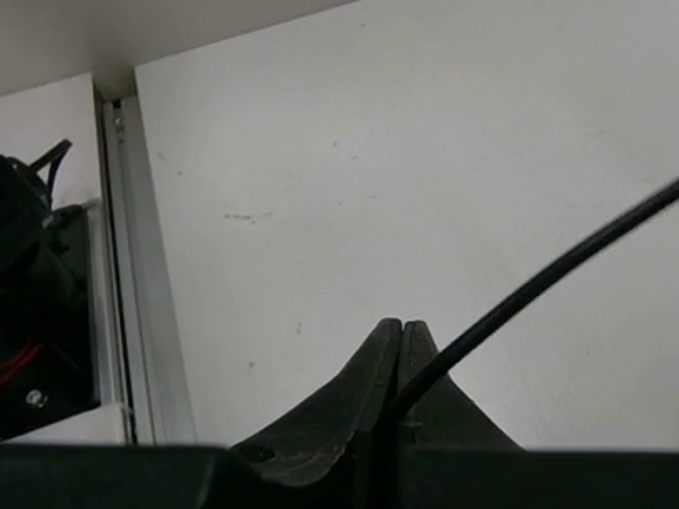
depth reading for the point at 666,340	407 mm
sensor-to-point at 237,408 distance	442 mm
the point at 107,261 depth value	546 mm
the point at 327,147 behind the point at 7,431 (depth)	125 mm
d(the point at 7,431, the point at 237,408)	151 mm
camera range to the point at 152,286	524 mm
